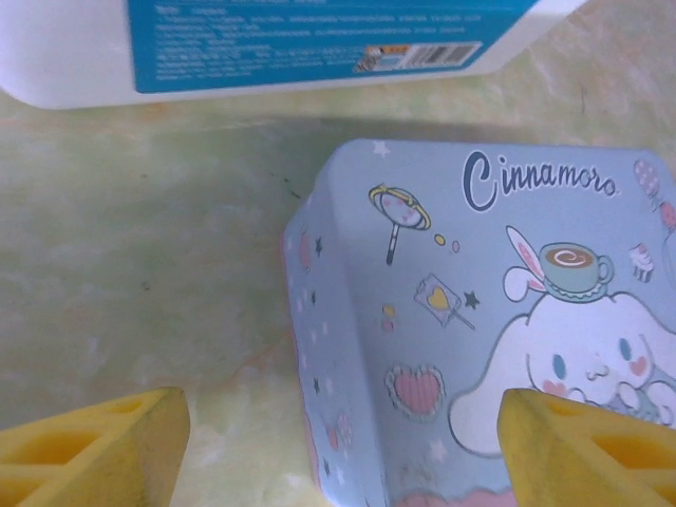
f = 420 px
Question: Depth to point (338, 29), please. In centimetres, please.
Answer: 16.7 centimetres or so.

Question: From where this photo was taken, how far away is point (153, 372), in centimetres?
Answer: 16.0 centimetres from the camera.

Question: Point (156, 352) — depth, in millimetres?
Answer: Its depth is about 163 millimetres.

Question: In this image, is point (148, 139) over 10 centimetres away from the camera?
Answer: Yes

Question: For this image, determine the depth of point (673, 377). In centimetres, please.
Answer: Approximately 15.9 centimetres.

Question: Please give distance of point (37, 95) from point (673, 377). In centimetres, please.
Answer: Best guess: 26.6 centimetres.

